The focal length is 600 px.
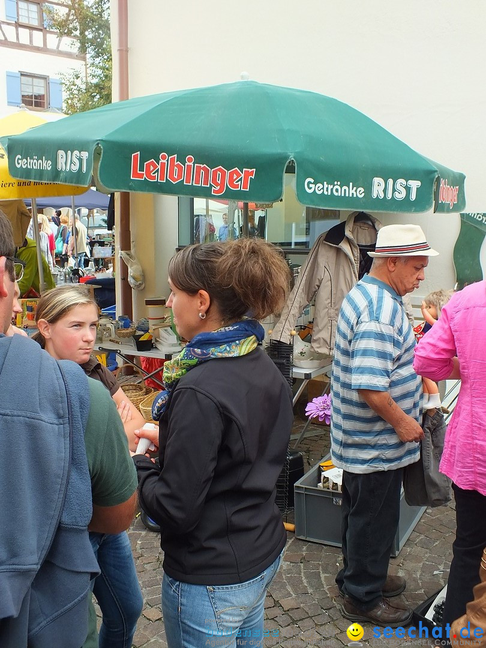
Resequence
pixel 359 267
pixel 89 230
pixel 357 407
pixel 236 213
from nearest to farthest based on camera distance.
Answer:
pixel 357 407, pixel 359 267, pixel 236 213, pixel 89 230

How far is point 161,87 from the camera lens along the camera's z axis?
747cm

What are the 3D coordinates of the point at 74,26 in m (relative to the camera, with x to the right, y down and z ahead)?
(-6.52, -11.48, 23.08)

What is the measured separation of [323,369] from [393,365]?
220 centimetres

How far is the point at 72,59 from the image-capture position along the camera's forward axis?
1346 inches

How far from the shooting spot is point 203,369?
1.69 m

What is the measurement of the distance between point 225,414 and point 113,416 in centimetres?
42

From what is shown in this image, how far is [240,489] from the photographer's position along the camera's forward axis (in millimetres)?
1668

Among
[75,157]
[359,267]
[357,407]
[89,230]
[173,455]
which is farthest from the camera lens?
[89,230]

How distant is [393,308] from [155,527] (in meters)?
2.25

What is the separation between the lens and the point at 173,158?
3.61 m

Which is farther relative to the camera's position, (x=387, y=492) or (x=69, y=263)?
(x=69, y=263)

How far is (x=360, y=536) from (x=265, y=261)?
1803mm

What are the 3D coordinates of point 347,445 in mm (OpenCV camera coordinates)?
(517, 603, 2965)

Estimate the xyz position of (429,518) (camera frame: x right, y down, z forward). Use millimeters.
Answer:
(1326, 1381, 4238)

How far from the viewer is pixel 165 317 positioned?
18.8 ft

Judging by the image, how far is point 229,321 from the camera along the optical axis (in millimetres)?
1804

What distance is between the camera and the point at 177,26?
23.8 feet

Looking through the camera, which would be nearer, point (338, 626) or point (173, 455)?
point (173, 455)

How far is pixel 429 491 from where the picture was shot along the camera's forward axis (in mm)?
3053

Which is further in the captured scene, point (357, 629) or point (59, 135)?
point (59, 135)

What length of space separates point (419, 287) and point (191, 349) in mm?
4687

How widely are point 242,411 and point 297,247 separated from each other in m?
5.47
